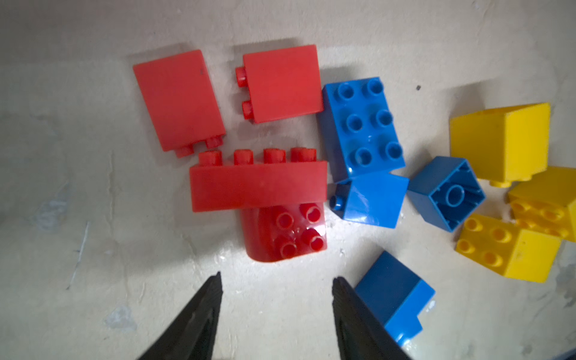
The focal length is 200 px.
Operator: Which direction would be a mistaken instruction for sliding from the red studded plastic brick at <172, 79> over to the blue brick at <445, 190> in this image, right or left?
Robot: left
Operator: If this photo were rotated a quarter turn clockwise, would the red studded plastic brick at <172, 79> end up above or below the blue brick at <445, 190>?
Robot: above
Operator: If you index the photo as a matrix with rows counted from the top, does the red studded plastic brick at <172, 79> sit in a later row than the blue brick at <445, 190>?
Robot: no
